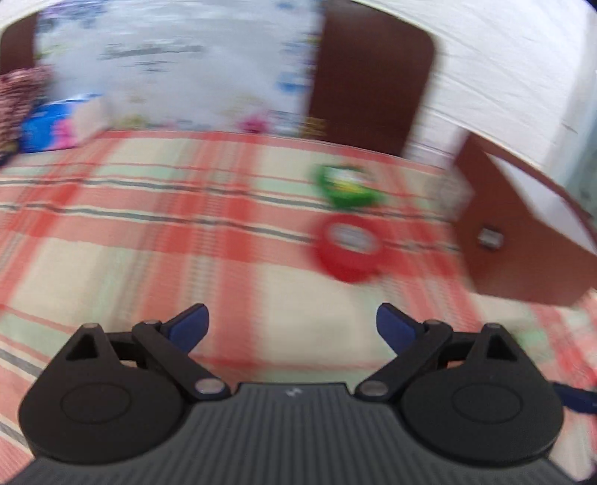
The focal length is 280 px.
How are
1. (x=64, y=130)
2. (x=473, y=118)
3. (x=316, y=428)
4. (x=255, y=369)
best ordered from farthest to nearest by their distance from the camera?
(x=473, y=118), (x=64, y=130), (x=255, y=369), (x=316, y=428)

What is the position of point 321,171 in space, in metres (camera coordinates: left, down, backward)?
(-0.034, -0.078, -0.303)

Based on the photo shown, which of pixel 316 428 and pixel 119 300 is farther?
pixel 119 300

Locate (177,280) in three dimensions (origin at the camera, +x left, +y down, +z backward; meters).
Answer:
(0.079, 0.027, -0.184)

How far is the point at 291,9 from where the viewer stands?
0.924 ft

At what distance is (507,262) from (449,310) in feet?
0.23

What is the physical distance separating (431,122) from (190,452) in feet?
1.79

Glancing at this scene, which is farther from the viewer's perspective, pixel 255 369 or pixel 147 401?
pixel 255 369

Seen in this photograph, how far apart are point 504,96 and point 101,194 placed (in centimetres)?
68.8

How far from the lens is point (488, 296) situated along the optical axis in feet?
0.77

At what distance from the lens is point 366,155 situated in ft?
1.29

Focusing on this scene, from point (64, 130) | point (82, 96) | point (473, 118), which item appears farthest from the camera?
point (473, 118)

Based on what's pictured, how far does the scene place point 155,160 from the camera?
11.43 inches

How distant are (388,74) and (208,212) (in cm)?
33.9

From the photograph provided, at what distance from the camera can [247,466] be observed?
3.8 cm

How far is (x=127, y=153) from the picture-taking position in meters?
0.29

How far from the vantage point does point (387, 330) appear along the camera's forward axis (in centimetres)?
11.6

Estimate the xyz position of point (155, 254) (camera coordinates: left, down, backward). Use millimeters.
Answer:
(103, 10, -196)

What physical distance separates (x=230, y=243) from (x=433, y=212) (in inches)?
9.94

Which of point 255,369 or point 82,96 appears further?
point 82,96

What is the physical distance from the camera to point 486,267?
0.22 meters

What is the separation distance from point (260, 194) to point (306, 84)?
20.7cm

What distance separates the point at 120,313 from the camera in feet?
0.50
